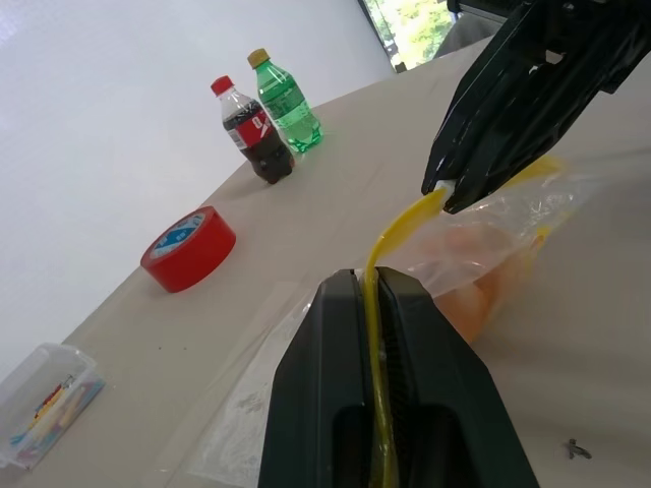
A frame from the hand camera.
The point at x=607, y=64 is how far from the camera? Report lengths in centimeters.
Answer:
12.1 centimeters
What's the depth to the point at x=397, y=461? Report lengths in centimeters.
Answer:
6.6 centimeters
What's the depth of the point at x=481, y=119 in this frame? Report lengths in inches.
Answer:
4.8 inches
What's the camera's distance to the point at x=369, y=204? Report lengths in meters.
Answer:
0.371 meters
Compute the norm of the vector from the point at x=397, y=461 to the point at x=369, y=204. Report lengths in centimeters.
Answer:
31.5 centimeters
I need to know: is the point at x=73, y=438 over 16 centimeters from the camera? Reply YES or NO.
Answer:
YES
